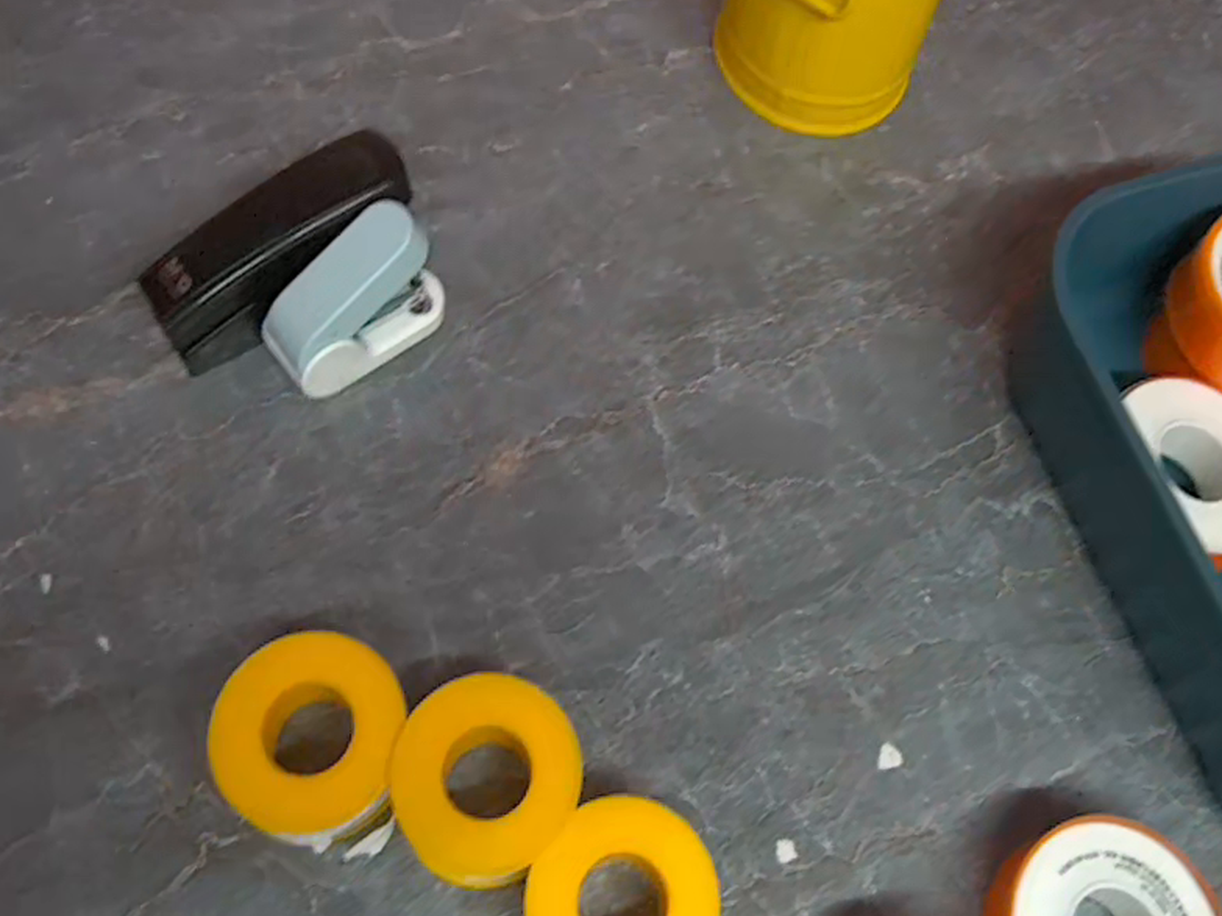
Input: the depth at the stapler at pixel (295,272)?
[A] 174 millimetres
[B] 80 millimetres
[C] 815 millimetres
[D] 376 millimetres
Output: D
Input: Is the stapler at pixel (295,272) small enough across to fit a 65 millimetres opening?
[A] No
[B] Yes
Output: A
